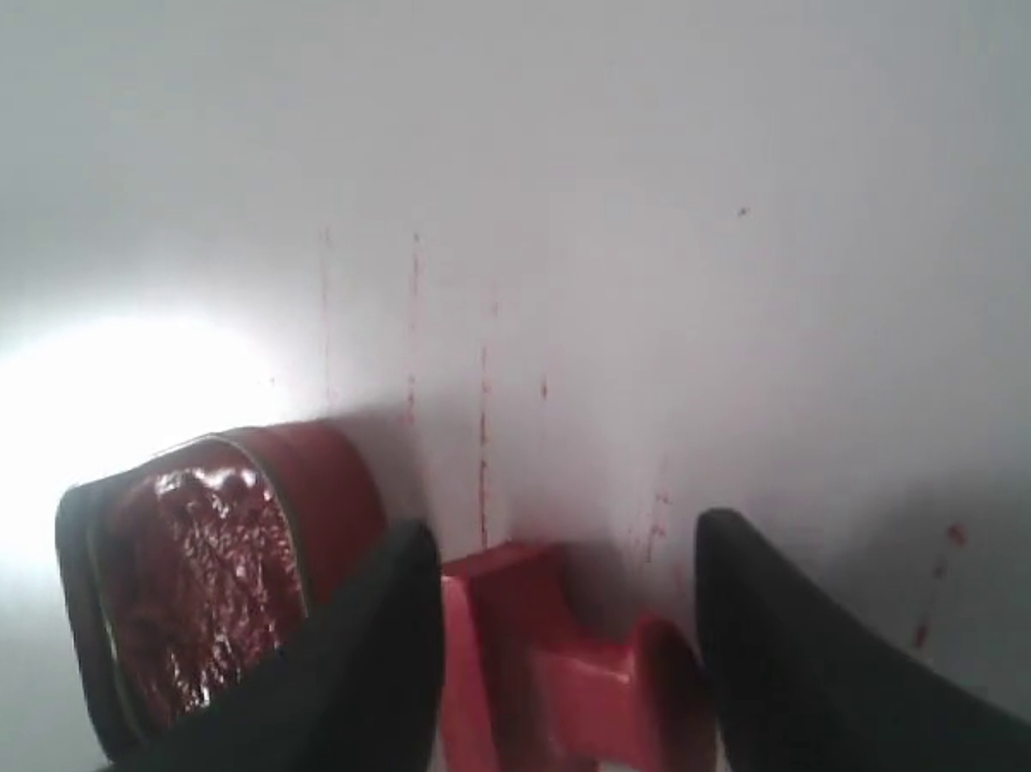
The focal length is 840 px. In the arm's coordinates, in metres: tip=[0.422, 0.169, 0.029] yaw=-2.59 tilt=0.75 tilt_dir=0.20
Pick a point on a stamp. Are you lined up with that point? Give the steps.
Stamp: at (558, 685)
Going straight down, the gripper lands at: (650, 569)
Offset right in the picture: about -0.006 m
Offset up in the picture: about -0.017 m
Picture right, in the arm's axes = (cos(yaw), sin(yaw)) = (cos(-2.59), sin(-2.59)) = (-0.852, -0.524)
Picture up, in the arm's axes = (-sin(yaw), cos(yaw)) = (0.524, -0.852)
Move = offset right * picture right + offset up * picture up = -0.006 * (-0.852, -0.524) + (-0.017) * (0.524, -0.852) = (-0.004, 0.018) m
Goal = tip + move = (0.422, 0.169) + (-0.004, 0.018) = (0.418, 0.187) m
Distance to move = sqrt((-0.004)^2 + 0.018^2) = 0.018 m
Lined up (within 0.02 m)? 0.018 < 0.02, so yes
